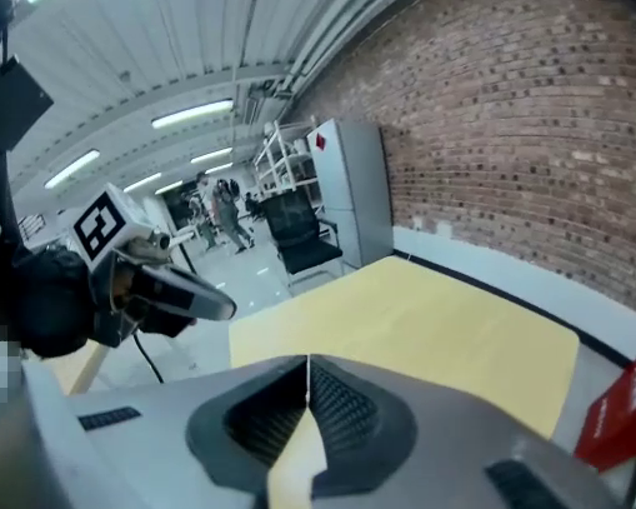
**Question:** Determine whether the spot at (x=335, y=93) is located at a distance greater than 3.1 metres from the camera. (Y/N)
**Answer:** N

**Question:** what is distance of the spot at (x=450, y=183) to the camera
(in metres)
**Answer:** ~1.28 metres

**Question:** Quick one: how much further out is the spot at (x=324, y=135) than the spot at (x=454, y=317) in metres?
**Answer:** ~1.21 metres

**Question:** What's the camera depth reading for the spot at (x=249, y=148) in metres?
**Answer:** ~4.59 metres

